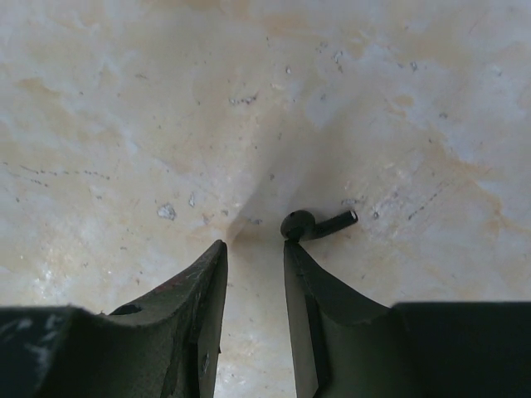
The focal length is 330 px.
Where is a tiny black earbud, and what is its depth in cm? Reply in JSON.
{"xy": [299, 225], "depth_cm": 14.3}
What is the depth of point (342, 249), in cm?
14.8
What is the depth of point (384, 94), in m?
0.125
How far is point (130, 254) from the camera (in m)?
0.168
